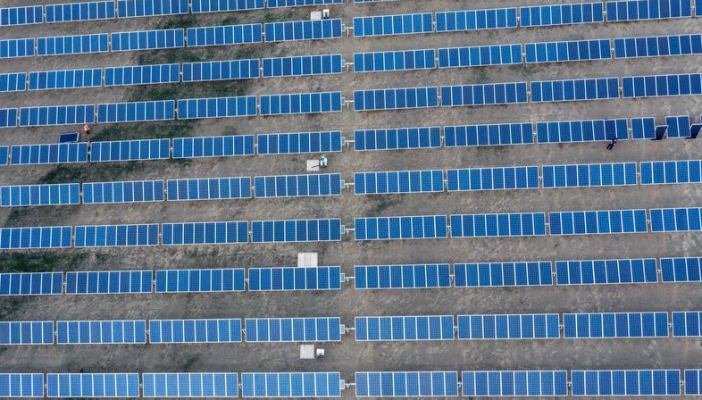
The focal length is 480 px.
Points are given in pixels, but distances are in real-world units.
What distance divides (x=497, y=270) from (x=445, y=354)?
7071mm

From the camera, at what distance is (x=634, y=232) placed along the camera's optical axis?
33.8m

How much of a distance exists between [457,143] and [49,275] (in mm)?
32270

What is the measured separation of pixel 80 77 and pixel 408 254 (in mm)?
30033

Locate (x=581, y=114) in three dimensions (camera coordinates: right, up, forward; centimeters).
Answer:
(1734, 641, 3586)

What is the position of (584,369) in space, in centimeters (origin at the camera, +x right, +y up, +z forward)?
(1614, -1169, 3302)

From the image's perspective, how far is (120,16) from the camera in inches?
1572

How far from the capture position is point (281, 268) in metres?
35.2

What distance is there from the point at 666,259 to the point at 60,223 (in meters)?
44.7

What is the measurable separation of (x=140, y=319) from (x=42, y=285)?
8017 mm

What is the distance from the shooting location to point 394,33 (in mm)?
38055

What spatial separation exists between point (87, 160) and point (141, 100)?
20.8 feet

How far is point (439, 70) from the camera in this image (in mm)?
37329

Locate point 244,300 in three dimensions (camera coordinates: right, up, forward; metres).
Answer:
(-7.85, -7.39, 35.26)

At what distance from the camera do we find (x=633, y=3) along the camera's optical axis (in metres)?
36.6

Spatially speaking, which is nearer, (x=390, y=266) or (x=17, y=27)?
(x=390, y=266)

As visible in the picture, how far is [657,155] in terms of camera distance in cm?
3478

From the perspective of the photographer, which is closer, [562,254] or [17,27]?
[562,254]

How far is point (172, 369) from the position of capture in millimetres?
34918

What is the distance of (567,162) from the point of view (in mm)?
35277
